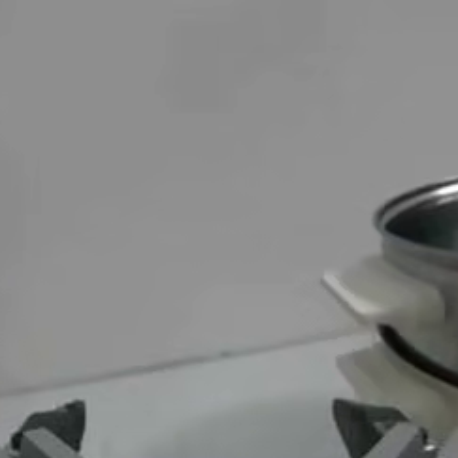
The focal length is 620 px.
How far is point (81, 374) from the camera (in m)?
0.769
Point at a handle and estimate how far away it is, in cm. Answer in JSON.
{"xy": [385, 296], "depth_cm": 33.5}
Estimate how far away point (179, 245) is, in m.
0.738
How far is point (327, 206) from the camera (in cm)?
74.1
